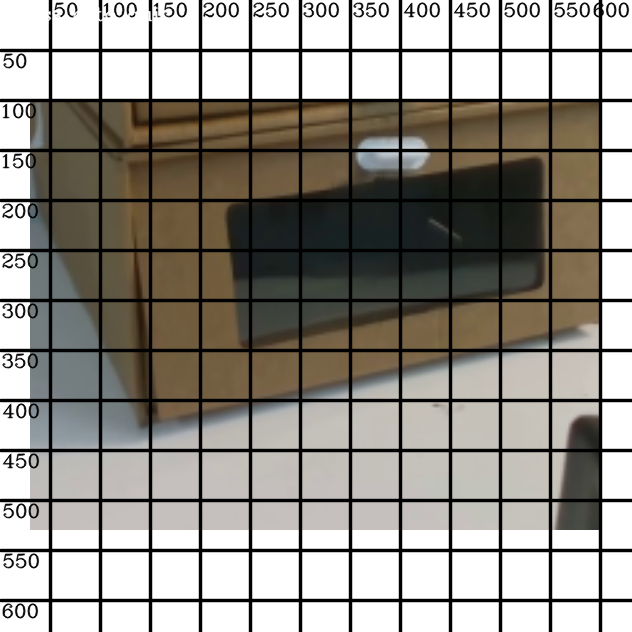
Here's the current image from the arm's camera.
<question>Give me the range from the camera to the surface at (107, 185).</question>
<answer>17.3 inches</answer>
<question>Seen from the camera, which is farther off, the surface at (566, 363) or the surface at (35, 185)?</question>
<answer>the surface at (35, 185)</answer>
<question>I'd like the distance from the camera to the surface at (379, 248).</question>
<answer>18.6 inches</answer>
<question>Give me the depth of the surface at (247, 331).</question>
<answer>18.0 inches</answer>
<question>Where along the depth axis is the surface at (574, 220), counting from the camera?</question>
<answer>19.9 inches</answer>
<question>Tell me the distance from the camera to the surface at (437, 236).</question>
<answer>19.0 inches</answer>
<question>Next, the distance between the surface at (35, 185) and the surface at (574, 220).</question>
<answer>16.0 inches</answer>
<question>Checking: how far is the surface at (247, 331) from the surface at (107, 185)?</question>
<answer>3.8 inches</answer>
